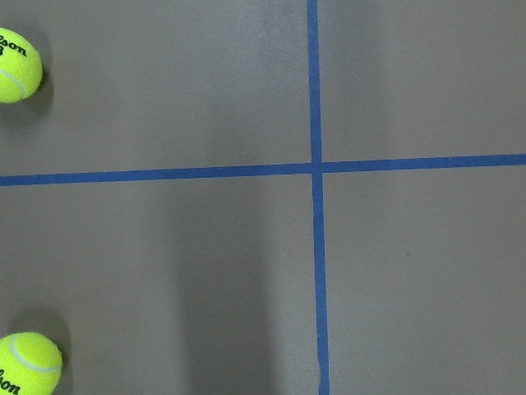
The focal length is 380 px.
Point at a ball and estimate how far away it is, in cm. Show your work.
Pixel: (20, 63)
Opposite edges: (21, 36), (21, 99)
Size in the image = 99 - 36 = 63 px
True size ≈ 5.8 cm
Depth = focal length · true size / size in the image = 380 · 5.8 / 63 = 35.0 cm
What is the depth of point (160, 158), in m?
0.377
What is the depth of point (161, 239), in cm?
37.6
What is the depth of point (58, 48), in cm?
39.0
